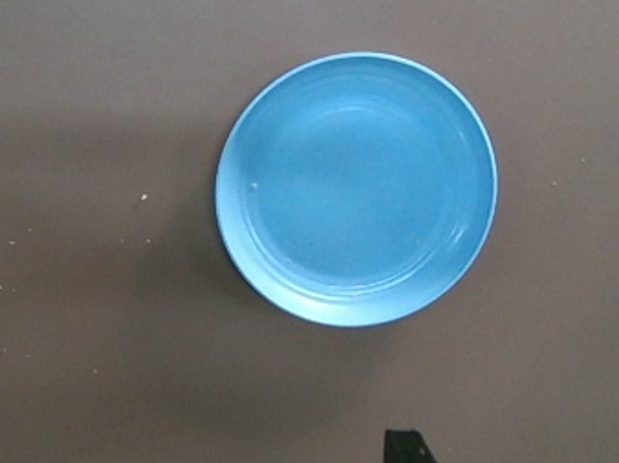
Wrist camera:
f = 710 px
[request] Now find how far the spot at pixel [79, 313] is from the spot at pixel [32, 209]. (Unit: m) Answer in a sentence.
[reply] It comes to 0.088 m.
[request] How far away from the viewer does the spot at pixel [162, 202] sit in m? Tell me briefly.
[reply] Looks like 0.511 m.
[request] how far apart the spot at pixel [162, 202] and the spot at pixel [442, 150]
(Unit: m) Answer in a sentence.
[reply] It's about 0.205 m.
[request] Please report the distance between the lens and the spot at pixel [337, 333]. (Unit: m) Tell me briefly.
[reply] Estimated at 0.563 m.
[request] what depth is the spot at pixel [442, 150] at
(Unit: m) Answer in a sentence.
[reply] The spot at pixel [442, 150] sits about 0.521 m away.
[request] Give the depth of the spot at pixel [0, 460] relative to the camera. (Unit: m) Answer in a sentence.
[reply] The camera is 0.550 m from the spot at pixel [0, 460].
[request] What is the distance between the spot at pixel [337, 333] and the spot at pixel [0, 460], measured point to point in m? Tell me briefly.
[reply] Approximately 0.285 m.
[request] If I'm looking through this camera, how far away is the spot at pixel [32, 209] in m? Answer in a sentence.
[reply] That's 0.497 m.
